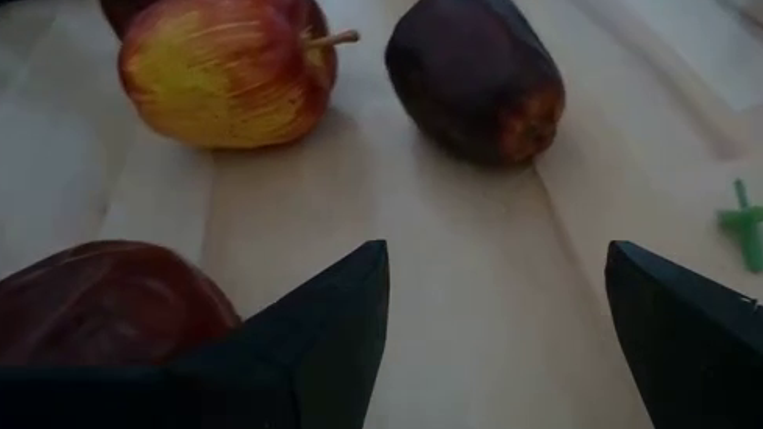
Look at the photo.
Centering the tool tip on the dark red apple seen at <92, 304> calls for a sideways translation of 8.5 cm left.
